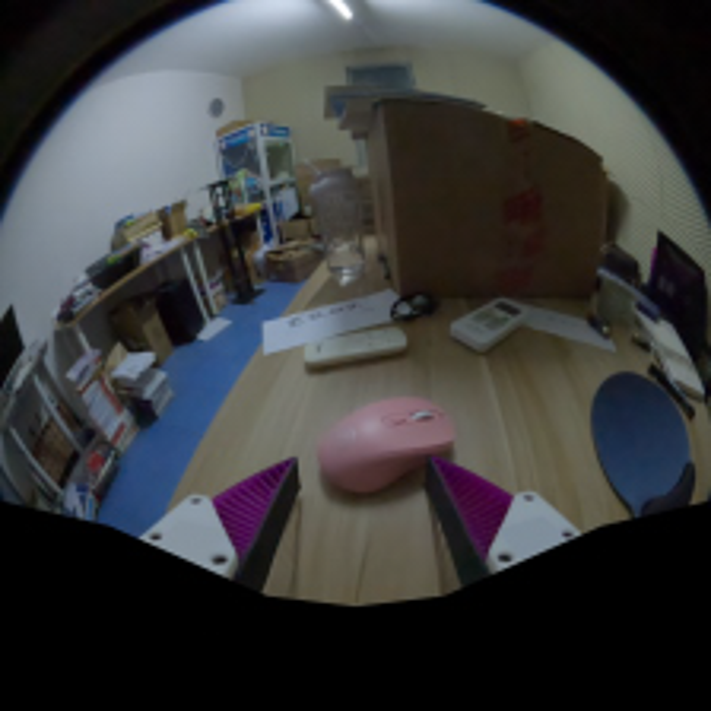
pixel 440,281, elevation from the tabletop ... 3 cm.
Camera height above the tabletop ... 20 cm.
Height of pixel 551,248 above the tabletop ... 9 cm.
